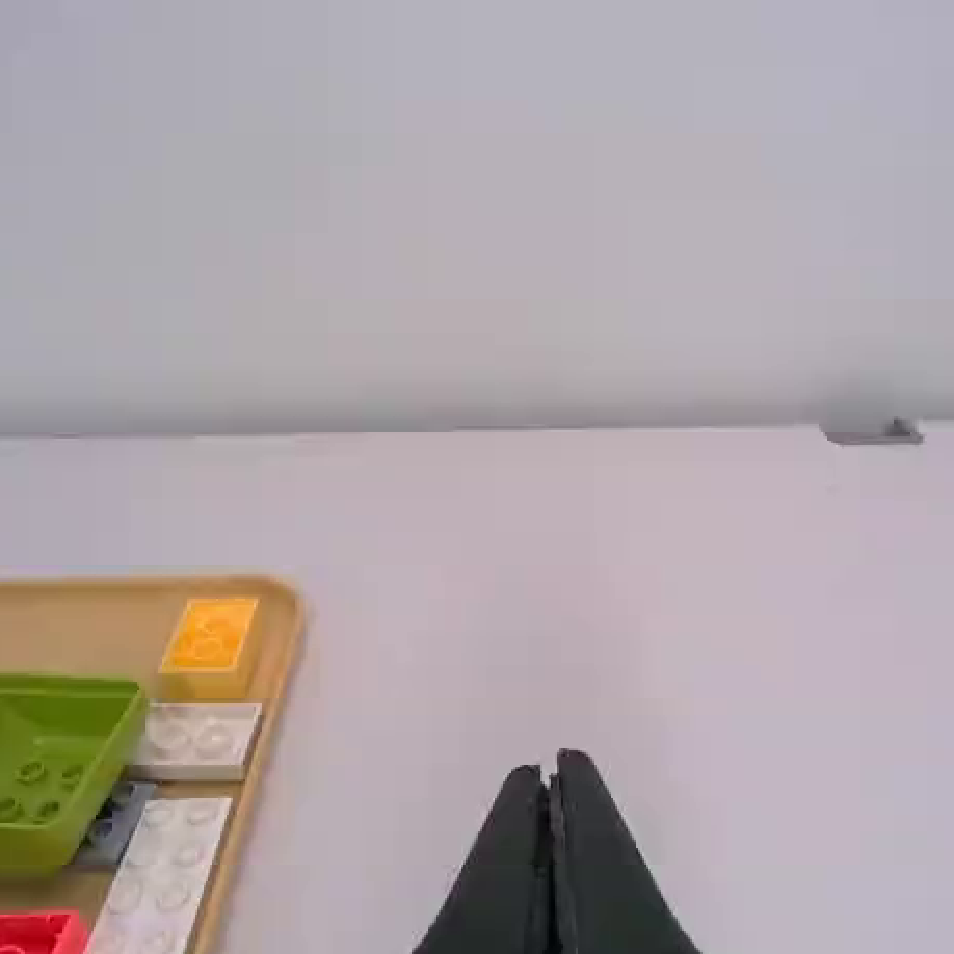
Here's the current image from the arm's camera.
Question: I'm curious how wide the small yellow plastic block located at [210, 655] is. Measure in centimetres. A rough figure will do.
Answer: Approximately 4 centimetres.

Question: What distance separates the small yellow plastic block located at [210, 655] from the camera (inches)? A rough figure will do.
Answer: Approximately 14 inches.

